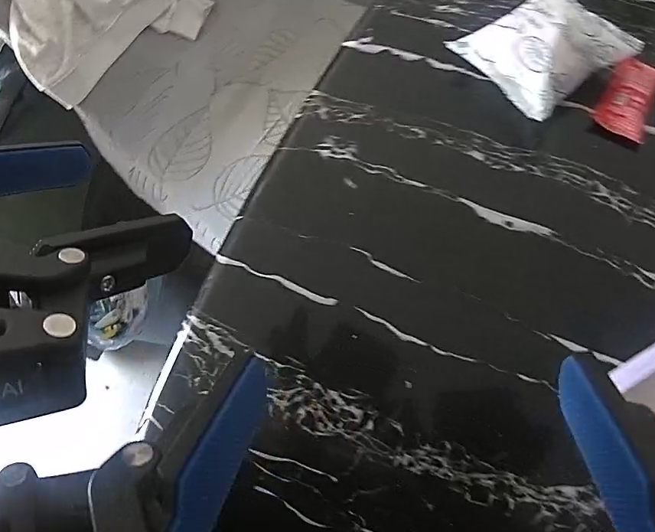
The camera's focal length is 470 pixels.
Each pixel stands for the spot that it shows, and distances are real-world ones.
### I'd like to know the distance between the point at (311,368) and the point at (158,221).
Approx. 151 millimeters.

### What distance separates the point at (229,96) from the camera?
Approx. 710 millimeters.

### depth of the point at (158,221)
Approx. 139 millimeters.

